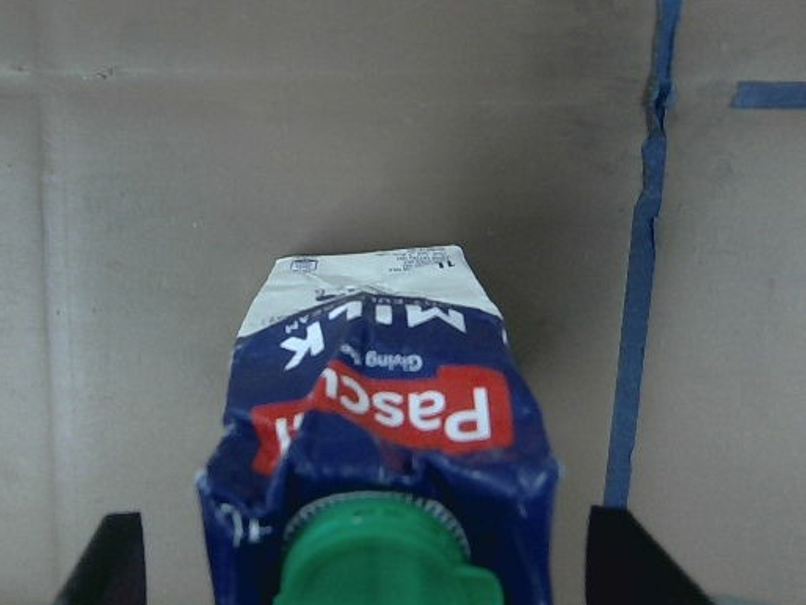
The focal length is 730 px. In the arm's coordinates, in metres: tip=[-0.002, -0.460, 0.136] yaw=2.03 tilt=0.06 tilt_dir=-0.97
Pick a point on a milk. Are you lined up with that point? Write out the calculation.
Milk: at (377, 373)
Where the gripper would land: (359, 362)
Error right in the picture ≈ 0.003 m
Error up in the picture ≈ 0.038 m
Picture right, in the arm's axes = (cos(yaw), sin(yaw)) = (cos(2.03), sin(2.03)) = (-0.443, 0.896)
Picture up, in the arm's axes = (-sin(yaw), cos(yaw)) = (-0.896, -0.443)
Move = error right * picture right + error up * picture up = 0.003 * (-0.443, 0.896) + 0.038 * (-0.896, -0.443) = (-0.035, -0.014) m
New position = tip + move = (-0.002, -0.460) + (-0.035, -0.014) = (-0.037, -0.474) m
Distance to move = sqrt((-0.035)^2 + (-0.014)^2) = 0.038 m
Lined up (within 0.02 m)? 0.038 >= 0.02, so no
